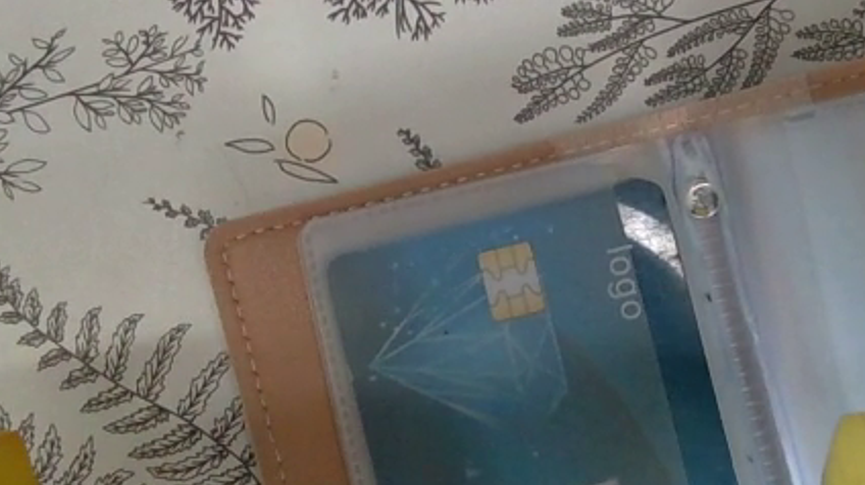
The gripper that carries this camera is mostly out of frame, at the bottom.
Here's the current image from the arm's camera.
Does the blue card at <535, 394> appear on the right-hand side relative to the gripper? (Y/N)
Y.
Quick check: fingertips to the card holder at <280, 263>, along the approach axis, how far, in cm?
Approximately 3.6cm.
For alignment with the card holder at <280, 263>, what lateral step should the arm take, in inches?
Left by 0.9in.
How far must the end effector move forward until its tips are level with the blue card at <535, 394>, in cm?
Approximately 2.5cm.
